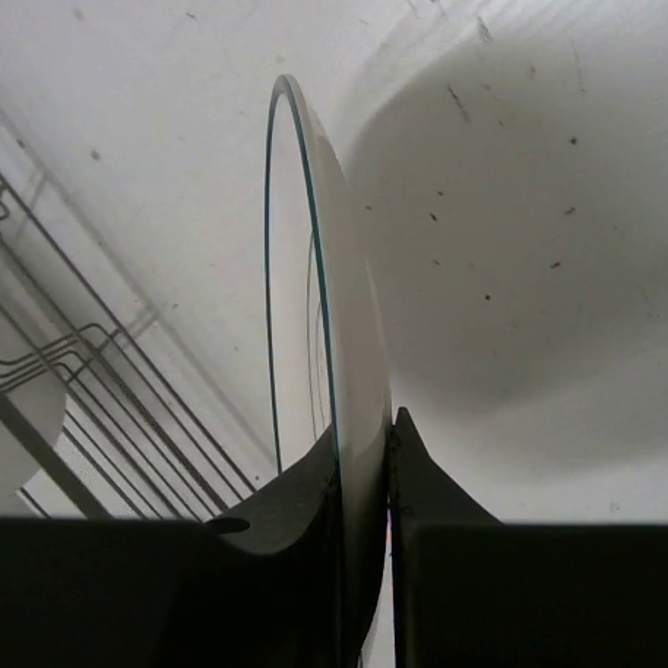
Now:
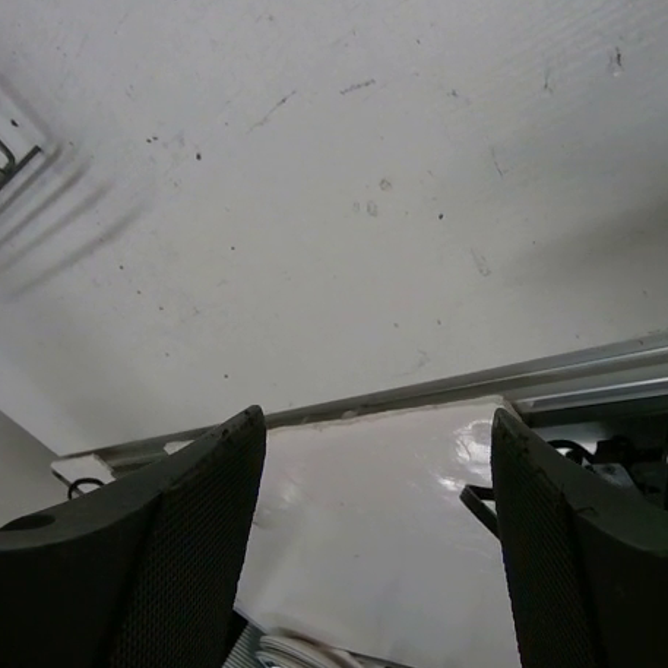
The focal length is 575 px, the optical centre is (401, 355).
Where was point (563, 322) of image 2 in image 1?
out of view
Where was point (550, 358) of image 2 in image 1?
out of view
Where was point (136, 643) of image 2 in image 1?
on the gripper
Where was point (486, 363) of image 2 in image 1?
out of view
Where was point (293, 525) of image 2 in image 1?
out of view
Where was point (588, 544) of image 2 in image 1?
on the gripper
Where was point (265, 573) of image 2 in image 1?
out of view
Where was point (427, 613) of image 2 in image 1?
out of view
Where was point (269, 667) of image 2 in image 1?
out of view
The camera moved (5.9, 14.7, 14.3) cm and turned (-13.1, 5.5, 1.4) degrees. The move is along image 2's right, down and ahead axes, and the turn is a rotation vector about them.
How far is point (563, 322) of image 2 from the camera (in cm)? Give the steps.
Match in image 1: out of view, so can't triangulate
Depth ~ 24.9 cm
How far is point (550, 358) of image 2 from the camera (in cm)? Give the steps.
Match in image 1: out of view, so can't triangulate
Depth ~ 26.9 cm
